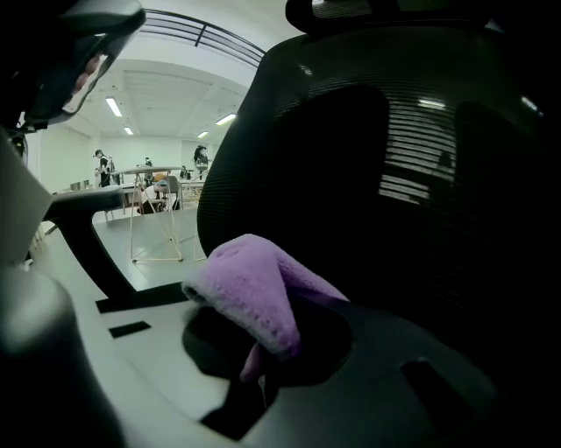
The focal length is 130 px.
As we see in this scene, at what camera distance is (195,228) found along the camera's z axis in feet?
4.402
